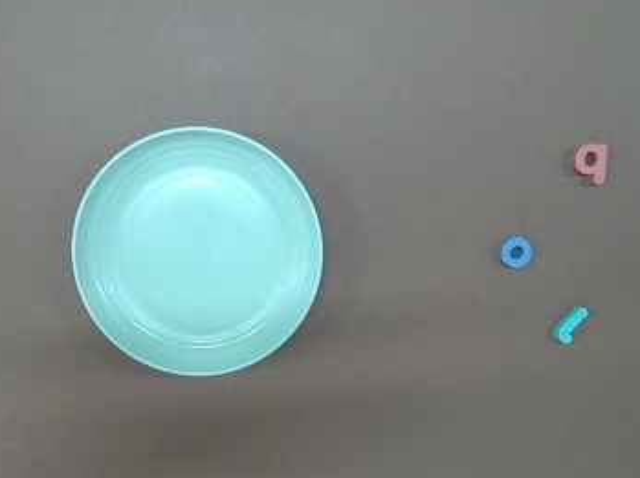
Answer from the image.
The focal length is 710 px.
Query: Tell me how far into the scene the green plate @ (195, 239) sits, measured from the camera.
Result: Maybe 57.8 centimeters.
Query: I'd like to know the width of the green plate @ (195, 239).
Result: Looks like 19.6 centimeters.
